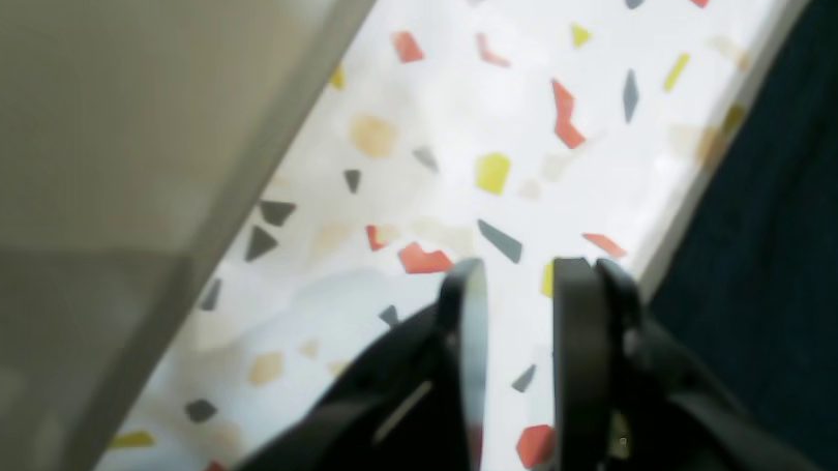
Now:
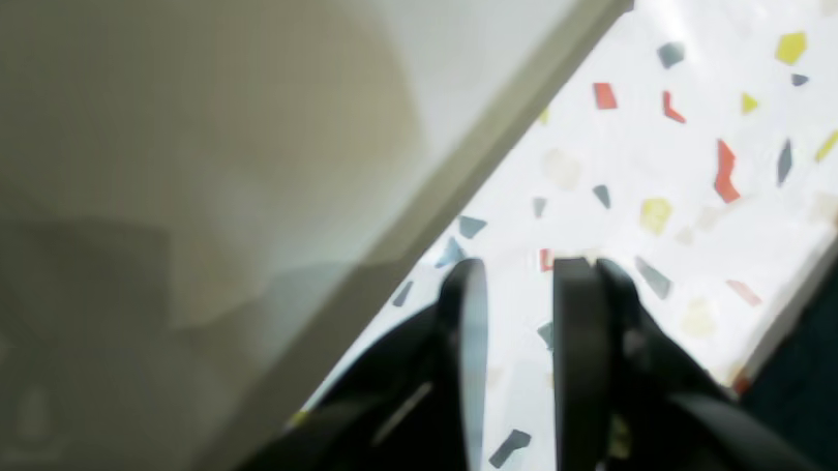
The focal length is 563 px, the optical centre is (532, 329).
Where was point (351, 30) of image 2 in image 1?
[118, 13]
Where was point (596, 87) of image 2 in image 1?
[394, 38]
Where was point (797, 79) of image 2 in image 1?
[631, 1]
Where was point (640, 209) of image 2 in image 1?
[474, 168]
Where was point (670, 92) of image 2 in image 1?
[485, 33]
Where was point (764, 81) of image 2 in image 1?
[593, 7]
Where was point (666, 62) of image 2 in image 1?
out of view
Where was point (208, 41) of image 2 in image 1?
out of view
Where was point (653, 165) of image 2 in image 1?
[479, 117]
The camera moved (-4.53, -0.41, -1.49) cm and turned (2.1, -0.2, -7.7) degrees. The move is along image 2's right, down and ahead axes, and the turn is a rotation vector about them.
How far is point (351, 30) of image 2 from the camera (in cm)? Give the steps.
Match in image 1: (118, 13)
Lens distortion: small
Corrected for the turn = (118, 13) rotated by (-2.1, 0.2, 7.7) degrees = (173, -11)
Shift in x = 173 - 351 = -178 px
Pixels from centre = 173 - 532 = -359 px
Depth = (focal length * move right - pixels from centre * move ahead) / shift = (563 * (-4.53) - (-359) * (-1.49)) / (-178) = (-2550.39 - 534.91) / (-178) = -3085.3 / (-178) = 17.3 cm
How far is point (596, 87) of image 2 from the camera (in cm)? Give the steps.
Match in image 1: (394, 38)
Lens distortion: small
Corrected for the turn = (394, 38) rotated by (-2.1, 0.2, 7.7) degrees = (437, 49)
Shift in x = 437 - 596 = -159 px
Pixels from centre = 437 - 532 = -95 px
Depth = (focal length * move right - pixels from centre * move ahead) / shift = (563 * (-4.53) - (-95) * (-1.49)) / (-159) = (-2550.39 - 141.55) / (-159) = -2691.94 / (-159) = 16.9 cm
